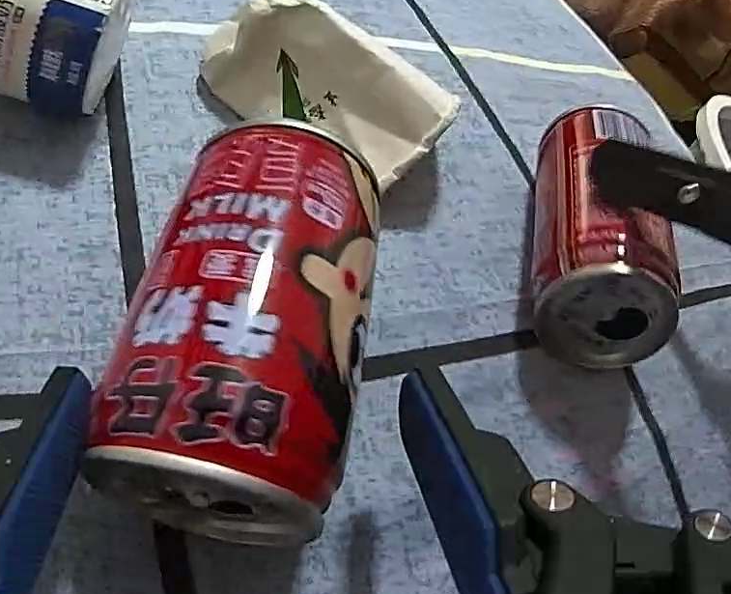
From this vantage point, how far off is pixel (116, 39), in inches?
6.3 in.

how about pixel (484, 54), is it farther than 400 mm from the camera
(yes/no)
No.

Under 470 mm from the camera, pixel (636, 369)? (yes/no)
Yes.

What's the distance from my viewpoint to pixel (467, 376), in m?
0.173 m.

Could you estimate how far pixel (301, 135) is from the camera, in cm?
13.2 cm.

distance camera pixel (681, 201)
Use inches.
5.7 in.

